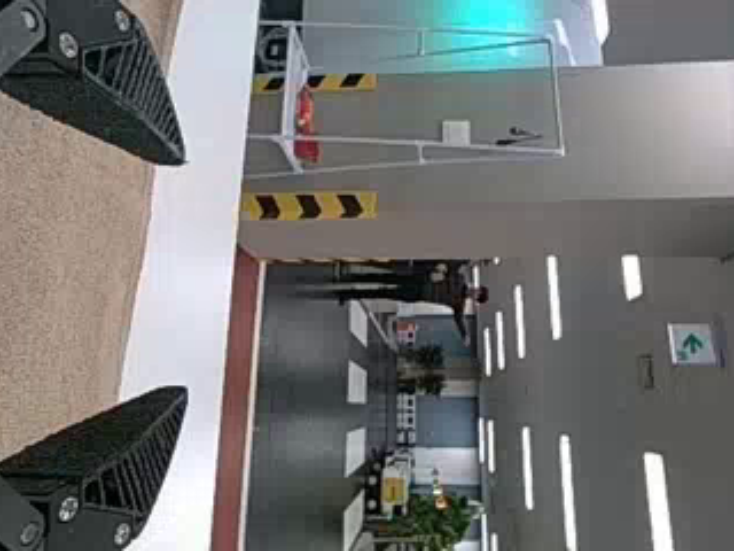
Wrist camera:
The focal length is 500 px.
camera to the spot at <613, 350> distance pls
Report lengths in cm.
Approximately 443.3 cm.
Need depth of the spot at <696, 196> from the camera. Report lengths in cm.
Approximately 203.3 cm.
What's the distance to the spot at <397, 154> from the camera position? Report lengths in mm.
Approximately 2253 mm.
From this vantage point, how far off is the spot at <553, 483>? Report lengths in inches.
Approximately 256.2 in.
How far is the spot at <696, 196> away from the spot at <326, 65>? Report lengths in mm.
Approximately 1754 mm.
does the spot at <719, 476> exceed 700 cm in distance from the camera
No.
